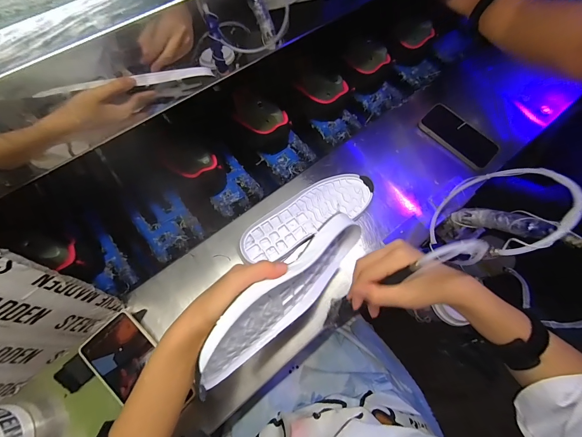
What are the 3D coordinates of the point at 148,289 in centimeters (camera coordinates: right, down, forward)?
(-23.2, 11.6, 47.0)

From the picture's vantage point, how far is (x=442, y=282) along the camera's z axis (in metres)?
0.307

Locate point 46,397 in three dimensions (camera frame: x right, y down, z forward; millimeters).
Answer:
(-373, 274, 440)

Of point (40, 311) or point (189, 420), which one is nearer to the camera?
point (40, 311)

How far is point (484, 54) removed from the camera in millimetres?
592

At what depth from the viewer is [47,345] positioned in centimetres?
39.2

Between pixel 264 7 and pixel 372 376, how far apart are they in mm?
759

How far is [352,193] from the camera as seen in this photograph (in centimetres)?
54.6

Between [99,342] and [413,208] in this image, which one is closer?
[99,342]

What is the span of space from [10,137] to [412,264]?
1.597 ft

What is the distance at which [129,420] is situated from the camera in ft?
0.865

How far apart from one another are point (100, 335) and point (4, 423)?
13.5cm

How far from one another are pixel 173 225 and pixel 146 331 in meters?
0.191

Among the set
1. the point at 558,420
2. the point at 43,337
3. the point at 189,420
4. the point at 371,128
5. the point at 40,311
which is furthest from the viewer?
the point at 371,128

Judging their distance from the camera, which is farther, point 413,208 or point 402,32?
point 402,32

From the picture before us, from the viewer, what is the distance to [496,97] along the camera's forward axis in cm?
59.8

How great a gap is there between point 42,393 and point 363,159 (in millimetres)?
667

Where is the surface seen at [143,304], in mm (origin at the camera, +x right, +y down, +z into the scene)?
(-234, 137, 458)

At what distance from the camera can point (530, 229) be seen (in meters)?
0.412

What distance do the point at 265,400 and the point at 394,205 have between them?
1.432 ft

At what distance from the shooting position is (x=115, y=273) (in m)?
0.517

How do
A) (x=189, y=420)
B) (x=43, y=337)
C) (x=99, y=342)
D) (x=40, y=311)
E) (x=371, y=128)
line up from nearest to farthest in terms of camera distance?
1. (x=40, y=311)
2. (x=43, y=337)
3. (x=99, y=342)
4. (x=189, y=420)
5. (x=371, y=128)

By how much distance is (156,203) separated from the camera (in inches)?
22.13
